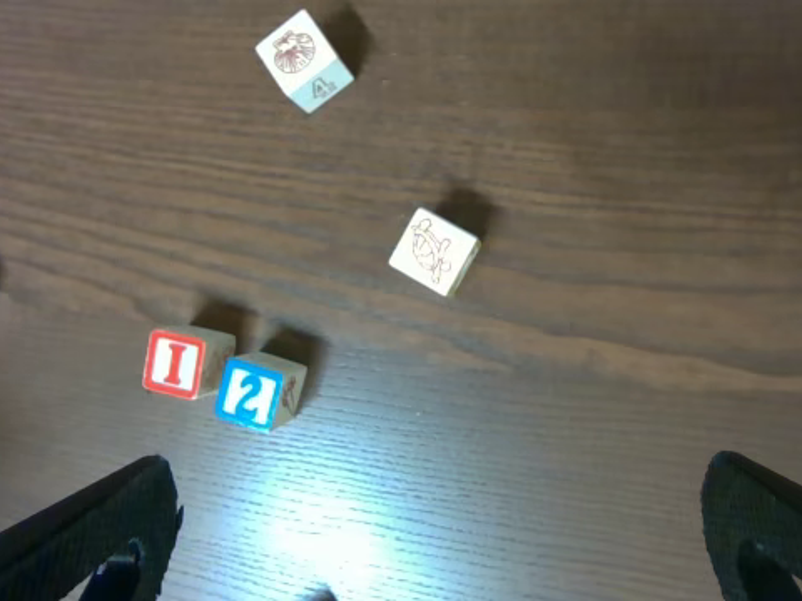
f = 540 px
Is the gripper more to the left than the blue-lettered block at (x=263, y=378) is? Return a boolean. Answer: false
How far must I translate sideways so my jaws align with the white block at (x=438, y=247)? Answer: right: 0.2 cm
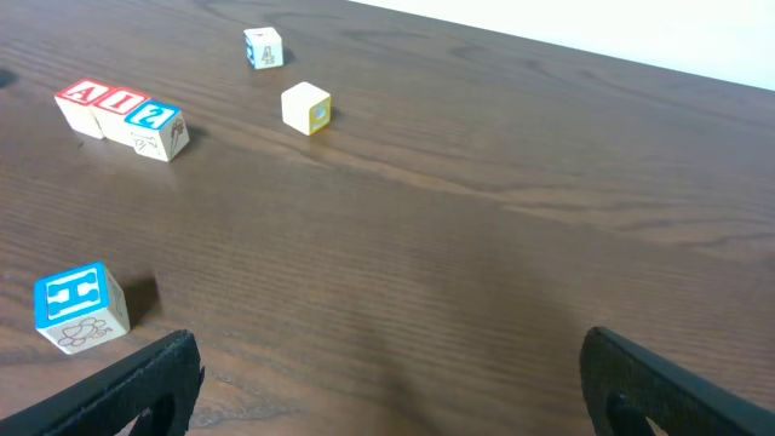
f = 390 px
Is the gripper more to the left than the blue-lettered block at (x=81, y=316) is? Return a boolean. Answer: false
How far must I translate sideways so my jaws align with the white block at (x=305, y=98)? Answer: left: 6.7 cm
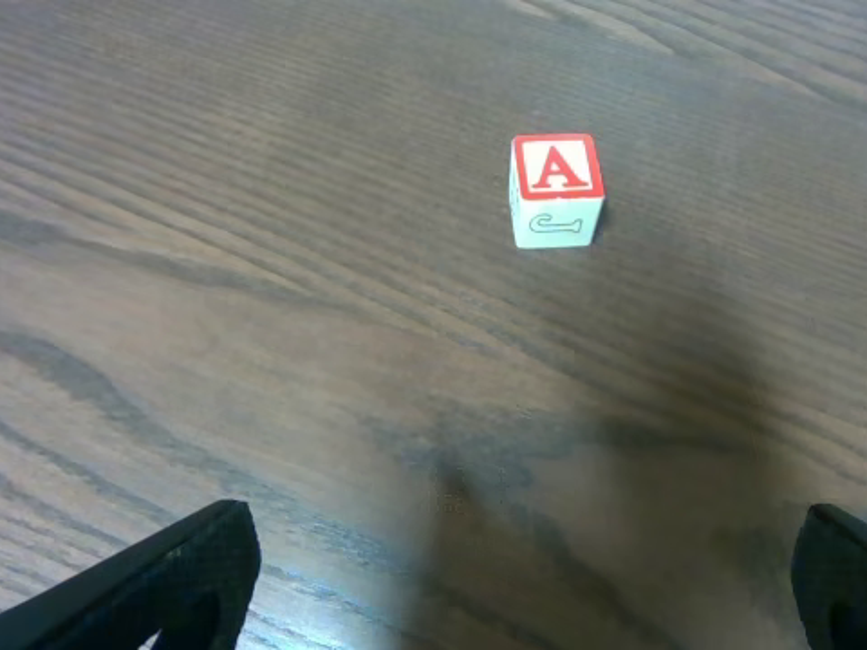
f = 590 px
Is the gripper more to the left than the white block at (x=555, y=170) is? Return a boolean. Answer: true
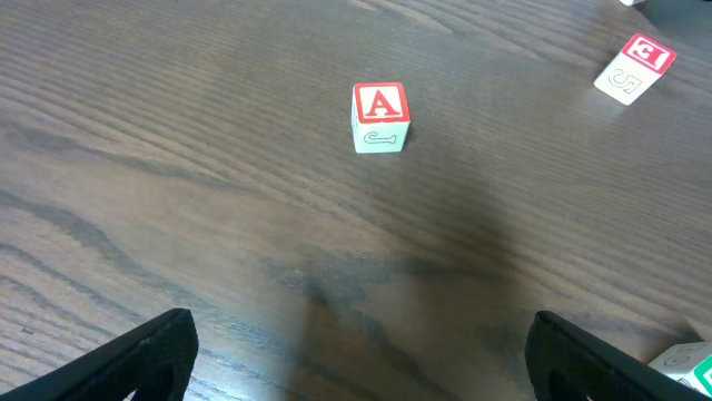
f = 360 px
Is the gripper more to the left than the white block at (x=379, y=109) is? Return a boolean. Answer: true
